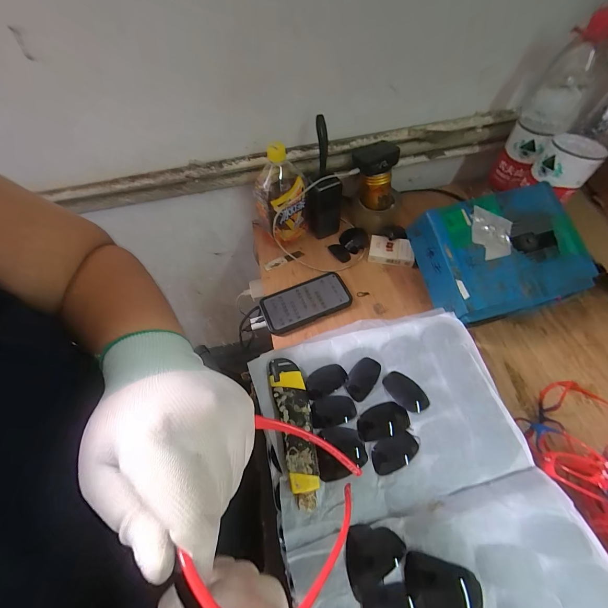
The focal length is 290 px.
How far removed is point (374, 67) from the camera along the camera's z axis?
0.447 meters

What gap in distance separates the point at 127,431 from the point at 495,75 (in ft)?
2.892

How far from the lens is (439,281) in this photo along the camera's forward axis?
1.588ft

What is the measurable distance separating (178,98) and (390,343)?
54.3 cm

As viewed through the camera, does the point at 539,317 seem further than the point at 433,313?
Yes

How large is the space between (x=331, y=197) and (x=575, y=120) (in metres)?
0.426

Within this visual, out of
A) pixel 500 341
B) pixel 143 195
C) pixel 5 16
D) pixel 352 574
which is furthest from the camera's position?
pixel 143 195

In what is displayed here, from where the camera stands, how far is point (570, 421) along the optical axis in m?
0.434

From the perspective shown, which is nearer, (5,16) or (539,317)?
(5,16)

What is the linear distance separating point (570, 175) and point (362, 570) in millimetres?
663

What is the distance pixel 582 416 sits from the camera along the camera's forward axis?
43.9cm

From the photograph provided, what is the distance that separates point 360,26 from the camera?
325 millimetres

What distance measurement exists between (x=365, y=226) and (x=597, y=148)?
38.9 centimetres

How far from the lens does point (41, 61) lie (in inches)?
15.95

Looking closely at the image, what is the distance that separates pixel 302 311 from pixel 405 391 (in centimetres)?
23.7

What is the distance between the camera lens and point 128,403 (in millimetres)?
154

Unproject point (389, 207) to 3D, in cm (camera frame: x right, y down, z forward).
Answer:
(18.3, -20.7, 63.3)

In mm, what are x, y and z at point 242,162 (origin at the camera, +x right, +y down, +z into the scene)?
(-117, -271, 563)

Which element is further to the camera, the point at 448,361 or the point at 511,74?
the point at 511,74

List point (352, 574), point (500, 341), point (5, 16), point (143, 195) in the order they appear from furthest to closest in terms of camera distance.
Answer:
point (143, 195) > point (500, 341) > point (5, 16) > point (352, 574)

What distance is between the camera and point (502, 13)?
1.514 feet

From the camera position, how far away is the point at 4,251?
21.2 cm

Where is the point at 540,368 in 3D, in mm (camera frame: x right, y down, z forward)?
(389, 106, 484)
